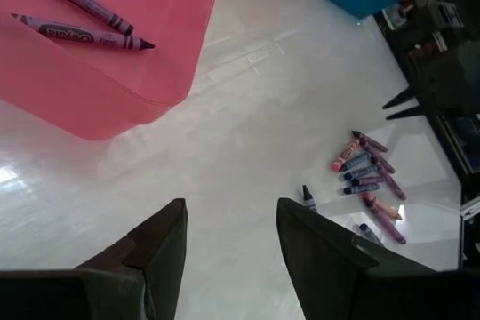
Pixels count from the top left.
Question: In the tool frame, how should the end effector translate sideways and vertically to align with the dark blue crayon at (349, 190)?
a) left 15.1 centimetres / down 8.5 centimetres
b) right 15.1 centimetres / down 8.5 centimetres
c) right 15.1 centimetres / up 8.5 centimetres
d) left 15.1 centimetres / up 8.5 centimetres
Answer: b)

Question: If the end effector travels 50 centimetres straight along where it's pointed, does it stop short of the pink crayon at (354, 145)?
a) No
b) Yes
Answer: a)

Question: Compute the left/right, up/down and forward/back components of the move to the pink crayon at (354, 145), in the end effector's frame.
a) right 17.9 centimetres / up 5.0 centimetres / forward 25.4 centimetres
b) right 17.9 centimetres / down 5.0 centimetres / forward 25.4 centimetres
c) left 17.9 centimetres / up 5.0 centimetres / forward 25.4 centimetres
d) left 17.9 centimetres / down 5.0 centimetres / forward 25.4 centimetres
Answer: b)

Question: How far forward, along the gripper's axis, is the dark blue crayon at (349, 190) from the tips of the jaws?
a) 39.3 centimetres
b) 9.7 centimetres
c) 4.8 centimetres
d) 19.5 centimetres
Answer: d)

